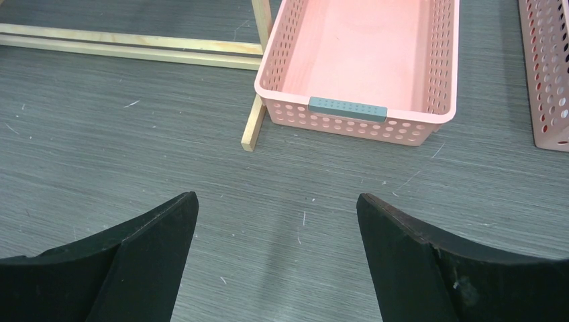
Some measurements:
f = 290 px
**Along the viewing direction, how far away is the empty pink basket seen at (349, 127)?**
About 13.8 inches from the camera.

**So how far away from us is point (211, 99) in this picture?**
Looks like 16.7 inches.

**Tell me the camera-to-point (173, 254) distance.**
About 4.6 inches.

